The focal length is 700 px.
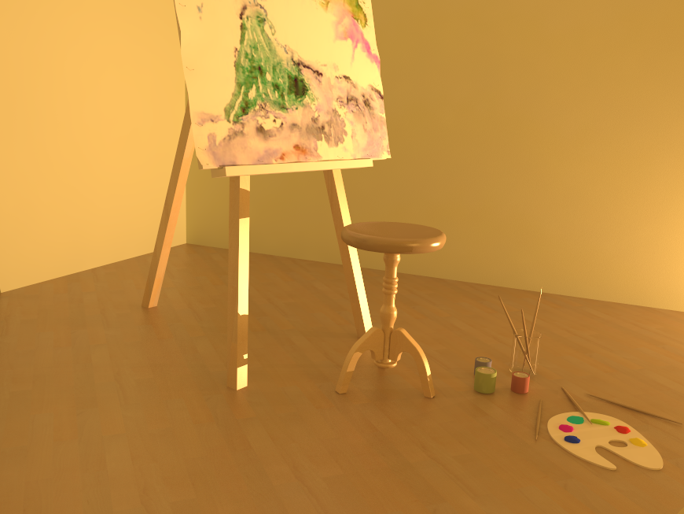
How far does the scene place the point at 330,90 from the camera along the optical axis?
2.67m

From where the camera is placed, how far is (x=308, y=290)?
144 inches

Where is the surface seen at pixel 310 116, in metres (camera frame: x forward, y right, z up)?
(2.57, -0.12, 0.51)

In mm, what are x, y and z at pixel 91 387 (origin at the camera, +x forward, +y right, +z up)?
(2296, -831, -433)

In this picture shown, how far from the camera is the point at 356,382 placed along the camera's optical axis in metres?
2.44

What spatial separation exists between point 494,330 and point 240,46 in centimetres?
165

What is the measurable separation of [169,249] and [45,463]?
4.68 ft

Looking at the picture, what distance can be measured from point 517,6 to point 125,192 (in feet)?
7.86

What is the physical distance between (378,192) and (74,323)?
1.90 metres

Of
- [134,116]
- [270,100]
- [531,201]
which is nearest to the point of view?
[270,100]

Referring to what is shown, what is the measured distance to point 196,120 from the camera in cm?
215

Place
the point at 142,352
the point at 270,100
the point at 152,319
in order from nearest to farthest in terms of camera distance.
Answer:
the point at 270,100 → the point at 142,352 → the point at 152,319

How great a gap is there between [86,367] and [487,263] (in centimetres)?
229

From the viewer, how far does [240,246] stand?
2354 mm

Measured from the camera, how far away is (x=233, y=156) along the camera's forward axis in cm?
226

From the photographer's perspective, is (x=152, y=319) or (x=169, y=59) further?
(x=169, y=59)

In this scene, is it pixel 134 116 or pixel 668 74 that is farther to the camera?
pixel 134 116

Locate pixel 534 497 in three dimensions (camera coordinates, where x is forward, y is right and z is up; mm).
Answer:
(1757, 486, -609)

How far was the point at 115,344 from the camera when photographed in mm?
2711

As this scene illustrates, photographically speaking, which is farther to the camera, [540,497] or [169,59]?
[169,59]

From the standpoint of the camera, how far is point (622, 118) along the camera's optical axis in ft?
11.6

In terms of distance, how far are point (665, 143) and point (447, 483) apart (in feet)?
7.91

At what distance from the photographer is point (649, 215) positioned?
3549mm
